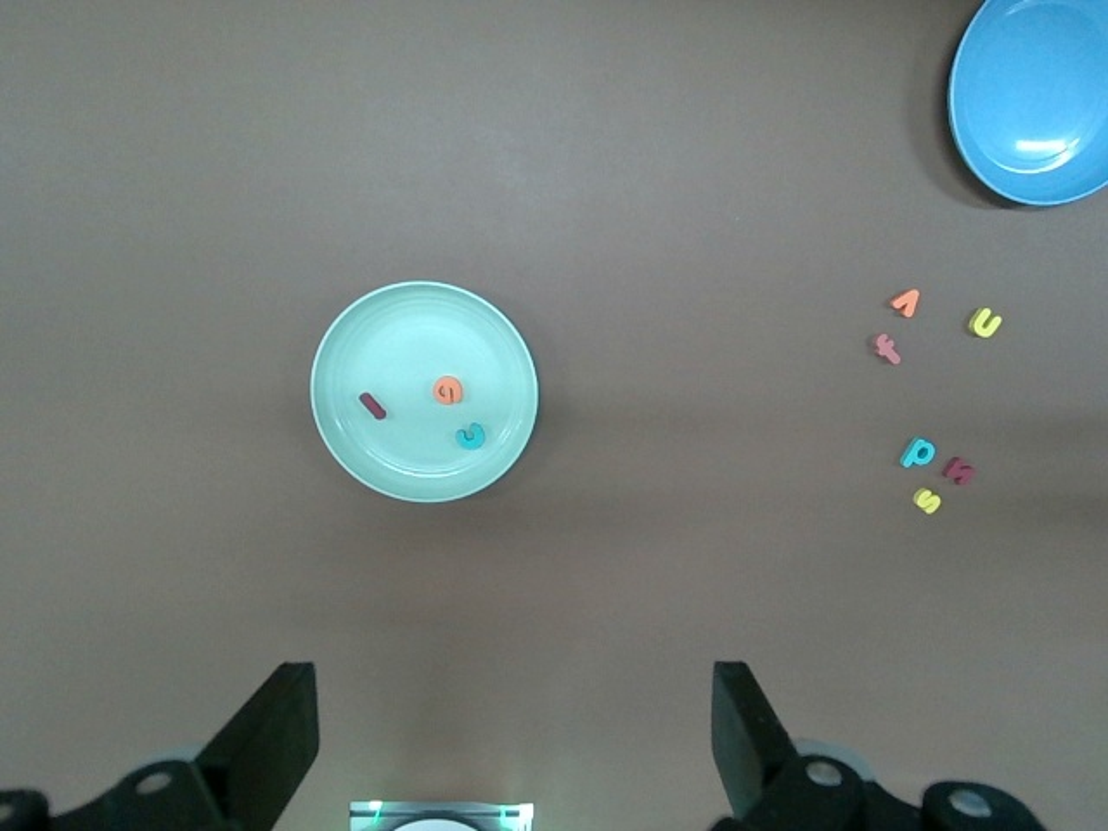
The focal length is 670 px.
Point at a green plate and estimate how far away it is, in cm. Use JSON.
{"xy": [409, 445], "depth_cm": 62.0}
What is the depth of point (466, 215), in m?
0.58
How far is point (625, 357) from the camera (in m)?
0.62
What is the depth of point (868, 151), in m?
0.59
